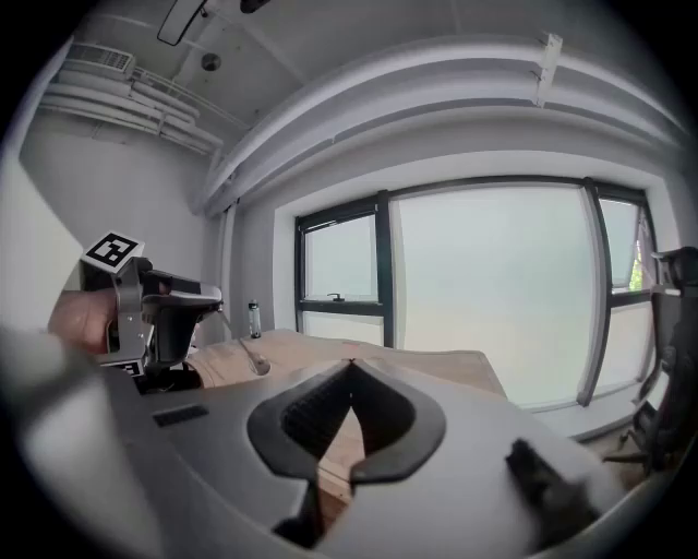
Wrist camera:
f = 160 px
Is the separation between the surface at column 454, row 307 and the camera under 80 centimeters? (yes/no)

no

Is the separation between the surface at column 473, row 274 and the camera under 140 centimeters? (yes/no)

yes

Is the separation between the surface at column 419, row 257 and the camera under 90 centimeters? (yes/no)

no

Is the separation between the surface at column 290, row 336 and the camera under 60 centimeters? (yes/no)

no

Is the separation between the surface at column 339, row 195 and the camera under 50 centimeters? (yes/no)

no

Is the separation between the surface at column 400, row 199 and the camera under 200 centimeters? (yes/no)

yes

